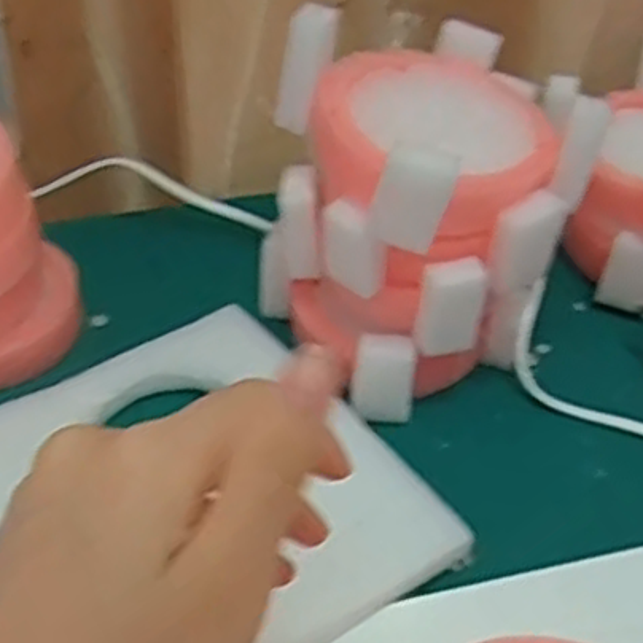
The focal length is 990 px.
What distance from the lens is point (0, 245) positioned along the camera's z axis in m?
0.44

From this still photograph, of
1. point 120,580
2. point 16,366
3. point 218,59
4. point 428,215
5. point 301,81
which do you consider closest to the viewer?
point 120,580

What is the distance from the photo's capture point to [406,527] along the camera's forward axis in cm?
40.4

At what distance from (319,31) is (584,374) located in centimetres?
21.1

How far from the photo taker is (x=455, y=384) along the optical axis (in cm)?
48.1

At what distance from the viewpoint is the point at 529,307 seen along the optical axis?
483 mm

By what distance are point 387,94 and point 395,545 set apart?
0.619 feet

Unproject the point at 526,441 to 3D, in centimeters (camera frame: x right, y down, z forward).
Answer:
(9.4, 5.5, 45.8)

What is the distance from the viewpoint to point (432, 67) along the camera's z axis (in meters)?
0.45

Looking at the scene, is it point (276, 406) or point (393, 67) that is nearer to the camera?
point (276, 406)

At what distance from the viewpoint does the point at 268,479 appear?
0.674ft

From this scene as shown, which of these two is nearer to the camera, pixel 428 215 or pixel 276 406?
pixel 276 406

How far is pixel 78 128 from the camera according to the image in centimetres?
64.7

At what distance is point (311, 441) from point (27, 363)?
30.8cm

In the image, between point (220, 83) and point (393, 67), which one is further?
point (220, 83)

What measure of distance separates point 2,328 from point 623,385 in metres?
0.30

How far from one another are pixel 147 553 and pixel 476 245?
0.25 metres

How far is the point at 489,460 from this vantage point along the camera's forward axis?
450 mm

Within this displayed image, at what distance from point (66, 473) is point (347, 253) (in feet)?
0.76

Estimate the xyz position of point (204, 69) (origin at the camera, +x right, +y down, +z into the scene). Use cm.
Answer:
(-6.6, -14.2, 55.9)

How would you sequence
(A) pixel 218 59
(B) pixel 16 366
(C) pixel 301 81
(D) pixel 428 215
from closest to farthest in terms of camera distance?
(D) pixel 428 215 → (C) pixel 301 81 → (B) pixel 16 366 → (A) pixel 218 59

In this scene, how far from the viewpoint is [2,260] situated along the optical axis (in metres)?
0.44

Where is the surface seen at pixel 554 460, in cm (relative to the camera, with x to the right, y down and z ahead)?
(10.6, 6.3, 45.1)
